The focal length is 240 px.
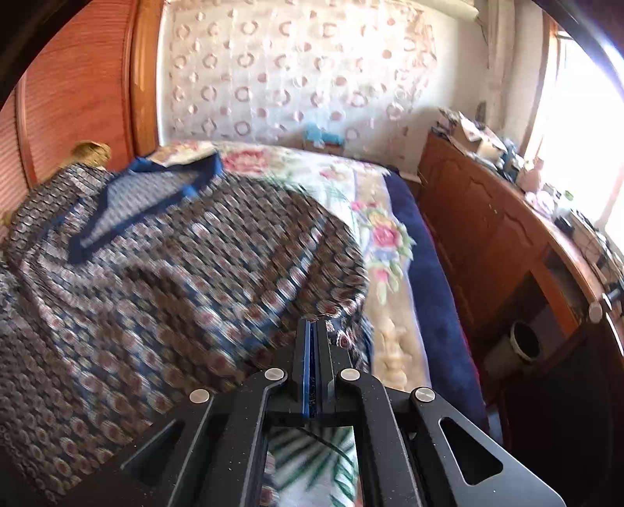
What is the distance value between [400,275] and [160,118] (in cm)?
237.5

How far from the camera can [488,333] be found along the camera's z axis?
3.185ft

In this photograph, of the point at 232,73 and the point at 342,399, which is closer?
the point at 342,399

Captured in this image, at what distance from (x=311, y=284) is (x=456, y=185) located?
1.53 meters

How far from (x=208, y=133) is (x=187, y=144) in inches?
29.85

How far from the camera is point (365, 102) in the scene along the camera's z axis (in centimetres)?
155.1

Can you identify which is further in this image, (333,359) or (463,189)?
(463,189)

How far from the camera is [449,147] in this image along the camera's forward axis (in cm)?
136.5

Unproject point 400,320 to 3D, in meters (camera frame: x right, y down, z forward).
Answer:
(0.217, 0.129, 0.551)

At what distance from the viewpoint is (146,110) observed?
56.21 inches

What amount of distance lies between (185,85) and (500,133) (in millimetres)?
2511

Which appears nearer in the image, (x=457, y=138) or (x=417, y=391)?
(x=417, y=391)

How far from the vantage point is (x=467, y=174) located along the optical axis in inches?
46.37

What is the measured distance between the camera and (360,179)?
1124 millimetres

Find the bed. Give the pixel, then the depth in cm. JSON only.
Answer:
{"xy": [390, 234], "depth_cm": 80.5}

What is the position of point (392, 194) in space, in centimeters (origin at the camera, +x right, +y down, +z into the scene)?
(38.7, -34.1, 106.4)

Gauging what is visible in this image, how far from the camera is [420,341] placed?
20.14 inches

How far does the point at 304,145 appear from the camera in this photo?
169.2 cm
